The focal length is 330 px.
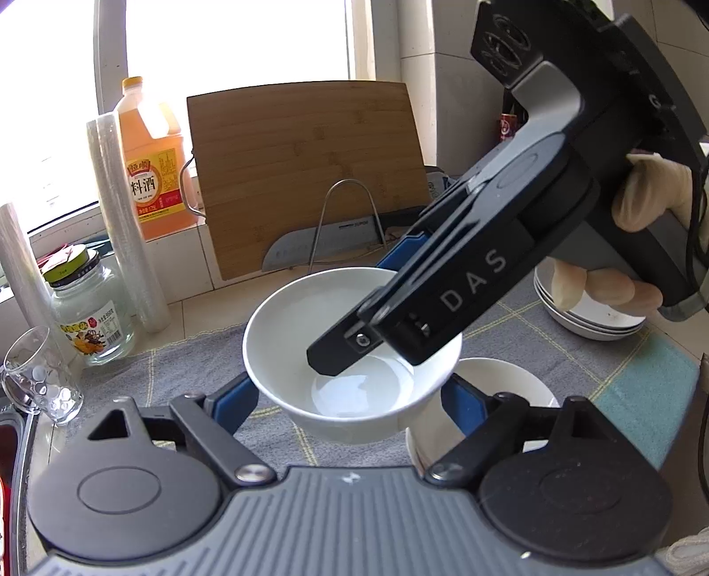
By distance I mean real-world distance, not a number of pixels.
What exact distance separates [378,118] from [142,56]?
1.457ft

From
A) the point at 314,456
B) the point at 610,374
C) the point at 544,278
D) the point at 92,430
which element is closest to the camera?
the point at 92,430

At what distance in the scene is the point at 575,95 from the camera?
0.070m

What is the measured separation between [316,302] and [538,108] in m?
0.160

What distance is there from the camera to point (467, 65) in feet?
1.635

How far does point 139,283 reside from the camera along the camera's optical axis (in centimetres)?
37.2

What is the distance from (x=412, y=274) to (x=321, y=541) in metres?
0.079

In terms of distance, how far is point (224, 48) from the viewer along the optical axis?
0.448 m

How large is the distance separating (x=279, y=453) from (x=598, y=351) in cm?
38.1

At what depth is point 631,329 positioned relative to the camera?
0.294 m

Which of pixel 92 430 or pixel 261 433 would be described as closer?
pixel 92 430

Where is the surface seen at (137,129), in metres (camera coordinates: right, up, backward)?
(-0.295, 0.232, -0.341)

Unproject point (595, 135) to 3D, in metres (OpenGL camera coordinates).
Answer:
(0.072, 0.048, -0.069)

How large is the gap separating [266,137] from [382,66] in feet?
1.070

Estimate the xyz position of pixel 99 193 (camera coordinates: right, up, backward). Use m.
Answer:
(-0.300, 0.125, -0.295)

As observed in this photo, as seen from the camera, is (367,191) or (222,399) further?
(367,191)

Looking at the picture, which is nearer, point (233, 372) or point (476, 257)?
point (476, 257)

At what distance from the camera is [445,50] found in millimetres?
465

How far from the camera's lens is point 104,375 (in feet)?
1.074

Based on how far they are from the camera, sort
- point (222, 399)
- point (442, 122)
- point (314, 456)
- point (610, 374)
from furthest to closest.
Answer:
point (442, 122), point (610, 374), point (314, 456), point (222, 399)

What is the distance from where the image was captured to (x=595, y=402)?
0.264 m

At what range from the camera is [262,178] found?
40.2cm

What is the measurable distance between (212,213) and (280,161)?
0.113 m
